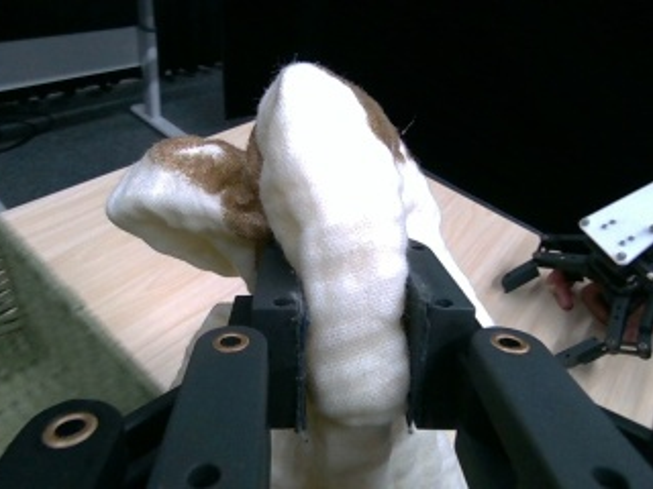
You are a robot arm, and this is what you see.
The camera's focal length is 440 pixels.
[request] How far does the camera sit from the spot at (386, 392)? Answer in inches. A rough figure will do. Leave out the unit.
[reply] 3
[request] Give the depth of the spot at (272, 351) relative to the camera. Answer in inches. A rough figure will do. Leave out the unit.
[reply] 3
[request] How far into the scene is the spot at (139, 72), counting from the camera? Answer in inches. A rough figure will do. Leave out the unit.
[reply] 85
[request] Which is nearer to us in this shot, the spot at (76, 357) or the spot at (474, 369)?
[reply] spot at (474, 369)
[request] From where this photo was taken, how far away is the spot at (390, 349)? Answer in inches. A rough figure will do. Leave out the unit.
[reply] 3
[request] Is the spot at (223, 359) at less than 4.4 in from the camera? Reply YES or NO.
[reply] YES.
